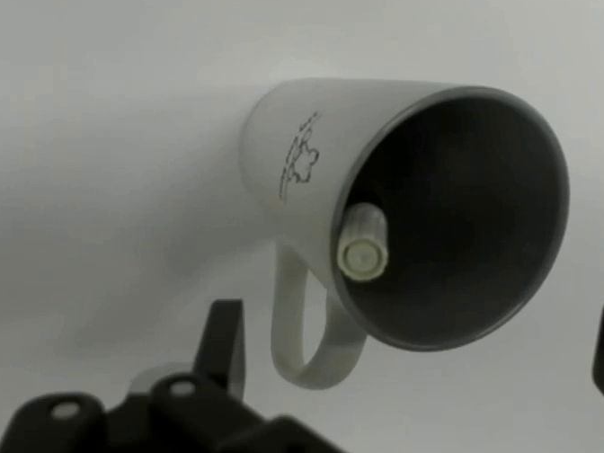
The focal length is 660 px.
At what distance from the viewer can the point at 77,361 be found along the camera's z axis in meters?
0.304

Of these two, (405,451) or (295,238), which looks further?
(405,451)

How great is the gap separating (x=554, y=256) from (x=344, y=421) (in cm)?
19.1

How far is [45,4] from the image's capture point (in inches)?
10.15

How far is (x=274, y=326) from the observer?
0.877 ft

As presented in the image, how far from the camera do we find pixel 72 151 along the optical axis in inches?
10.89

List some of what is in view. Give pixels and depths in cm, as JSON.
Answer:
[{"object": "handle", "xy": [315, 375], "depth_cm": 23.2}, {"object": "marker", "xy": [364, 249], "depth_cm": 17.6}]

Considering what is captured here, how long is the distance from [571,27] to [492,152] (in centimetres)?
15.7

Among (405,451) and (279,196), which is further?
(405,451)

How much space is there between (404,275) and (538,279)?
5.8 cm

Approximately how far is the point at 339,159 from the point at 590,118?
23.2 centimetres

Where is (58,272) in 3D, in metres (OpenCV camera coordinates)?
(-0.107, 0.020, 0.289)

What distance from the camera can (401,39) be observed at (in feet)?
1.029

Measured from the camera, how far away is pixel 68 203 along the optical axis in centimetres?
28.2

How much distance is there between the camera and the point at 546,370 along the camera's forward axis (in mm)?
415

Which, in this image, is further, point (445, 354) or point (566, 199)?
point (445, 354)

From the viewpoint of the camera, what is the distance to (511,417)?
0.416 m

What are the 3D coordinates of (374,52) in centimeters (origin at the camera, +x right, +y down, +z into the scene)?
(3.4, -8.1, 31.1)
